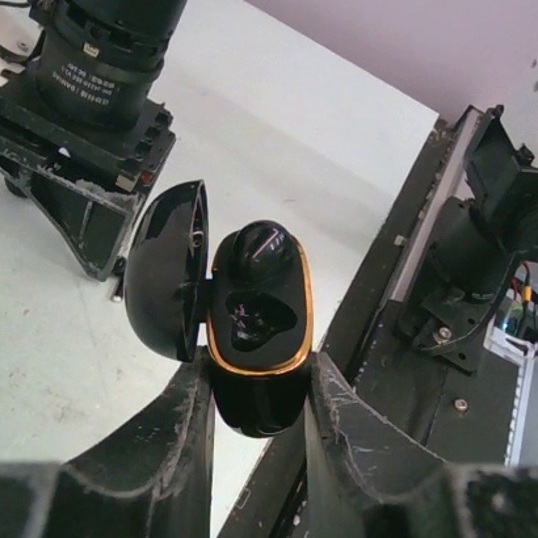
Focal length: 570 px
Set the gripper width for the lid near (168, 256): how wide is it, in cm? Tell me briefly.

I'd estimate 1.7 cm.

